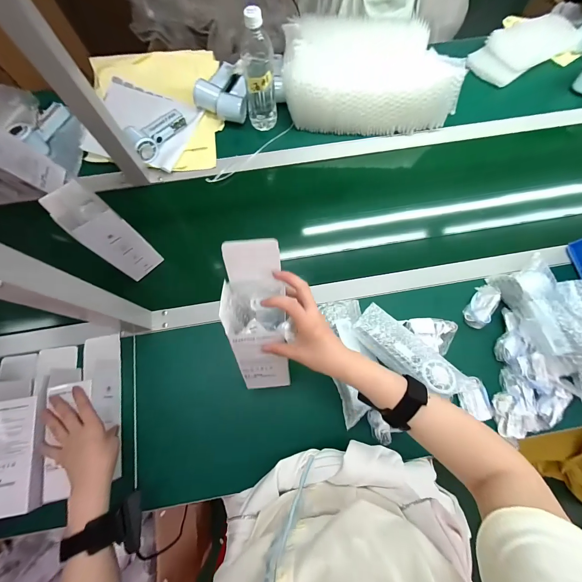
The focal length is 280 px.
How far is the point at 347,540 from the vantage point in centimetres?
22.7

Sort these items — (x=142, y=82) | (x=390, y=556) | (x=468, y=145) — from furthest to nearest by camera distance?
(x=468, y=145) > (x=142, y=82) > (x=390, y=556)

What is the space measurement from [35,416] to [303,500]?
432 millimetres

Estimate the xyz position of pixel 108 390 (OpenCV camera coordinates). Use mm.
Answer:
(-313, 171, 475)

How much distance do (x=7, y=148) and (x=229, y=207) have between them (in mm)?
487

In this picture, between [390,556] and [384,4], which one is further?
[384,4]

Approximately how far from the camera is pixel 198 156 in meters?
0.658

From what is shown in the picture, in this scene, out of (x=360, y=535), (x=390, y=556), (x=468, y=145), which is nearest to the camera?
(x=390, y=556)

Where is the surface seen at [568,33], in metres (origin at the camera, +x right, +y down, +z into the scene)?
(0.720, -0.667, 0.718)

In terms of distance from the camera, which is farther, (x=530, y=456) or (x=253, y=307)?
(x=530, y=456)

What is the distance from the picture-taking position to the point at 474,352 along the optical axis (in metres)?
0.534

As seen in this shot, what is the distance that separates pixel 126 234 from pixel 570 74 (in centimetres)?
111.2

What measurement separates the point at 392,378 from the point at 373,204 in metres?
0.797

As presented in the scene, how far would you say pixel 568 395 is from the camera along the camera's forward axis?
1.615 feet

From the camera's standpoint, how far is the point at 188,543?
0.806m

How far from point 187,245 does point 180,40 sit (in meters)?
1.126

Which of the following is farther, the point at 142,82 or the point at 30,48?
the point at 142,82

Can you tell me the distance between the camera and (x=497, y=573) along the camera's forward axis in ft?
0.655

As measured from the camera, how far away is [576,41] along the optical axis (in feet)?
2.377

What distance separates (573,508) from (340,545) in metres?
1.489

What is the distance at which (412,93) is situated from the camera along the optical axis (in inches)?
22.89

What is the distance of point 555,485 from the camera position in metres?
1.079

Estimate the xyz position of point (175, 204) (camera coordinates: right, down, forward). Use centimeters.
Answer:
(-31.5, -23.7, 75.8)
